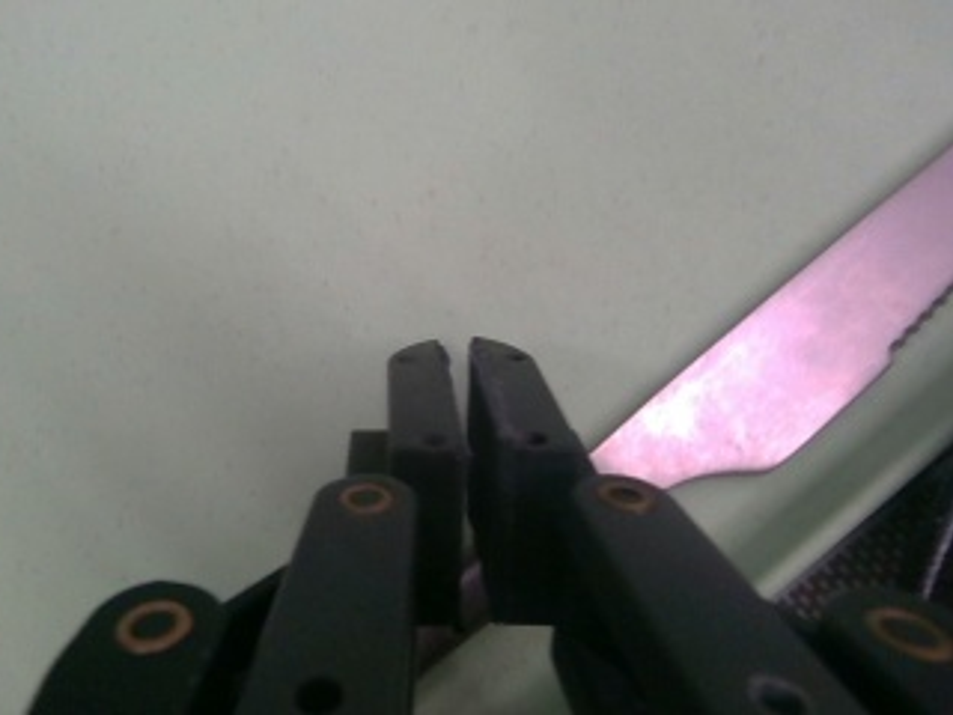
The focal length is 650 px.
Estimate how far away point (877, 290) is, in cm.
10.7
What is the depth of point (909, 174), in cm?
11.0
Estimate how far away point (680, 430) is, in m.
0.110
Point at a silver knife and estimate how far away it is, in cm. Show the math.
Position in the image: (760, 391)
Edge pixels: (804, 271), (885, 366)
Size in the image = sqrt((885 - 804)**2 + (366 - 271)**2) = 125 px
True size ~ 2.0 cm
Distance from the camera = focal length * true size / size in the image = 650 * 2.0 / 125 = 10.4 cm
